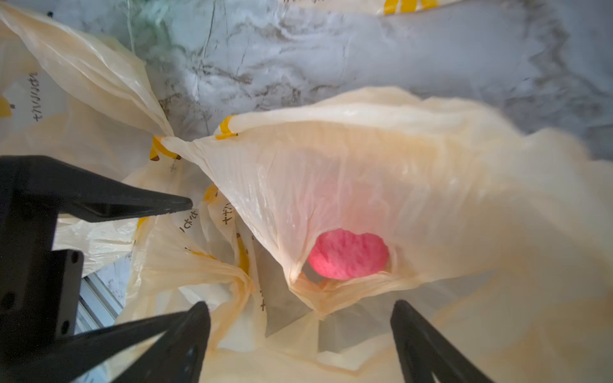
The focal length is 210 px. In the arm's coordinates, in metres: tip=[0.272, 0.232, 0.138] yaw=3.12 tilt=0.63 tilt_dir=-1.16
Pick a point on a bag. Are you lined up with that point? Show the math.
Bag: at (81, 113)
Spot straight below the gripper: (340, 258)
Offset right in the picture ≈ -0.316 m
Offset up in the picture ≈ 0.155 m
Picture right, in the arm's axes = (cos(yaw), sin(yaw)) = (cos(3.12), sin(3.12)) = (-1.000, 0.022)
Picture up, in the arm's axes = (-sin(yaw), cos(yaw)) = (-0.022, -1.000)
Move = offset right × picture right + offset up × picture up = -0.316 × (-1.000, 0.022) + 0.155 × (-0.022, -1.000) = (0.313, -0.162) m
Target = tip + move = (0.272, 0.232) + (0.313, -0.162) = (0.585, 0.070) m
Distance to move = √(0.313² + (-0.162)²) = 0.352 m
Lined up (within 0.02 m)? 0.352 ≥ 0.02, so no
